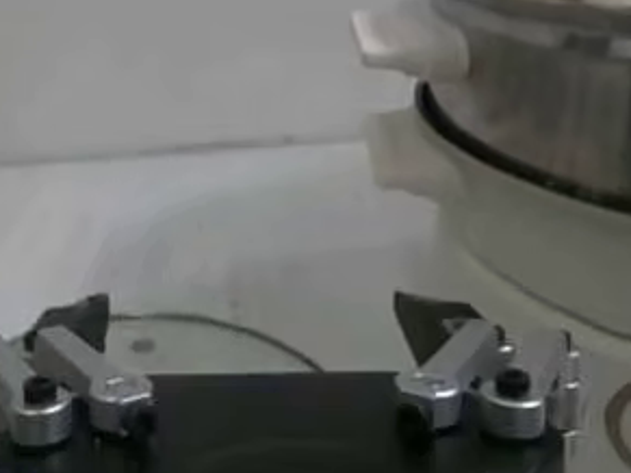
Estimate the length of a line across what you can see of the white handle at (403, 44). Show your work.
True size: about 4.4 cm
Endpoints: (360, 53), (462, 33)
Size in pixels = sqrt((462 - 360)^2 + (53 - 33)^2) = 104 px
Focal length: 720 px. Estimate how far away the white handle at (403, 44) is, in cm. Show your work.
Depth = focal length * true size / size in pixels = 720 * 4.4 / 104 = 30.5 cm
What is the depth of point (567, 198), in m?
0.263
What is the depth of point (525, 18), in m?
0.263
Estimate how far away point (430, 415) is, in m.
0.149
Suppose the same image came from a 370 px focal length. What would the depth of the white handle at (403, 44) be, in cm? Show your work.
Depth = focal length * true size / size in pixels = 370 * 4.4 / 104 = 15.7 cm
